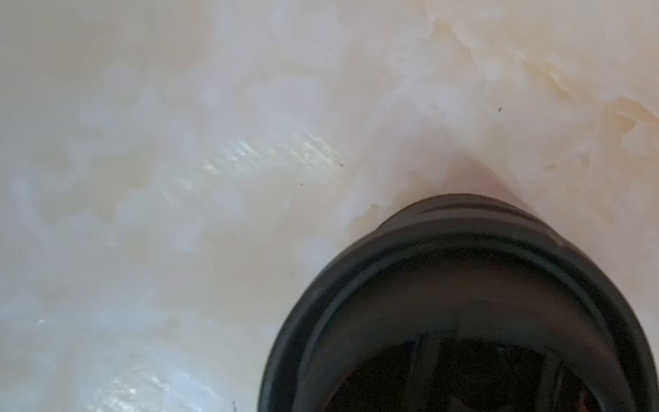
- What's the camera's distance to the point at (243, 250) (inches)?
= 7.1
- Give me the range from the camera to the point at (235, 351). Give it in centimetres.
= 18.4
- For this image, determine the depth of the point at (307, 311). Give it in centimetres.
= 10.4
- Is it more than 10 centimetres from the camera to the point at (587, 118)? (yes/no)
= yes
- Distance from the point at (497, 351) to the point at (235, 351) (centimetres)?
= 12.0
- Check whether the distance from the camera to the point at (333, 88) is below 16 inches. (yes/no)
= yes
